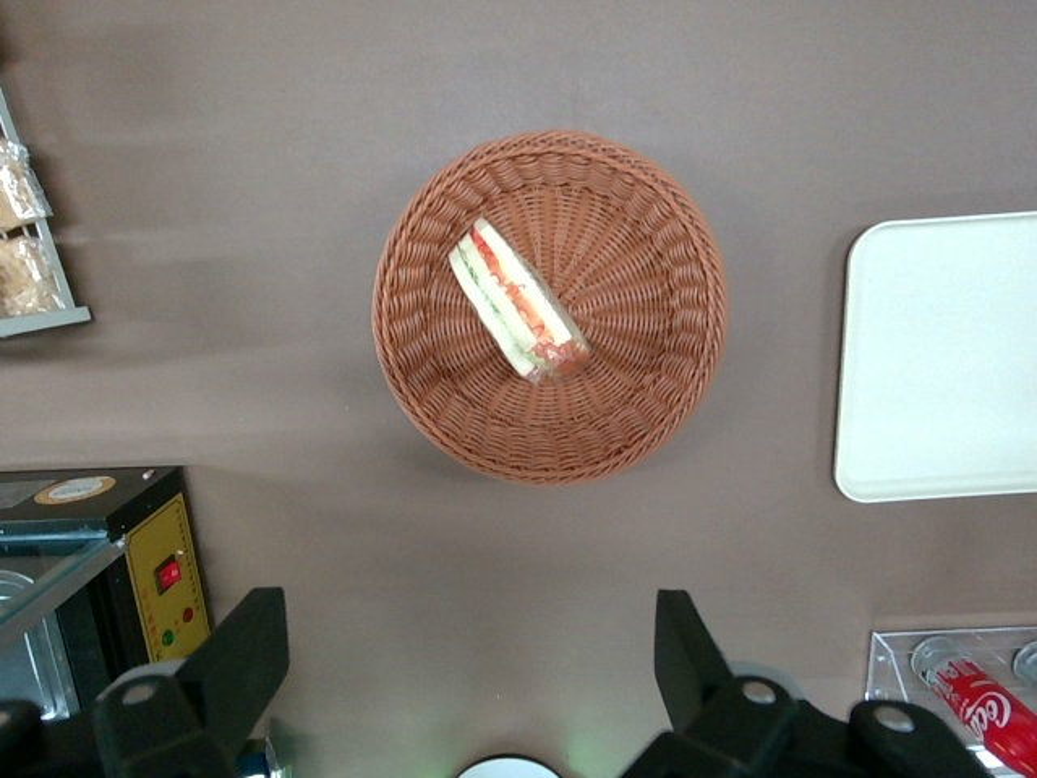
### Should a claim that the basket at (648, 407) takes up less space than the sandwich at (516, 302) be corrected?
Yes

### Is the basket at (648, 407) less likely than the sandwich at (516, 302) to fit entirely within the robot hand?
Yes

